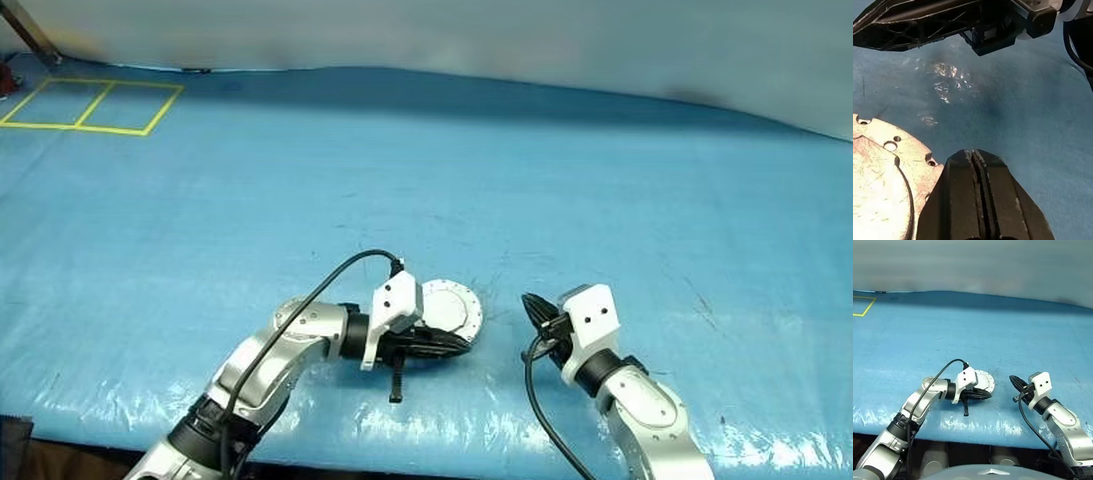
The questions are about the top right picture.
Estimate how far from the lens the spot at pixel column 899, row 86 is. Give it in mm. I'd estimate 193 mm.
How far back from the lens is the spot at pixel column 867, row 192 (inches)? About 3.2 in.
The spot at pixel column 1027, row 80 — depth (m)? Approximately 0.238 m.
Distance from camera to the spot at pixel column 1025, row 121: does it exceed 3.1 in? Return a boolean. true
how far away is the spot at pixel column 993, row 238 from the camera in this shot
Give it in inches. Depth: 2.4 in.
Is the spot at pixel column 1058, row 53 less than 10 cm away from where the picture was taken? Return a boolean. false
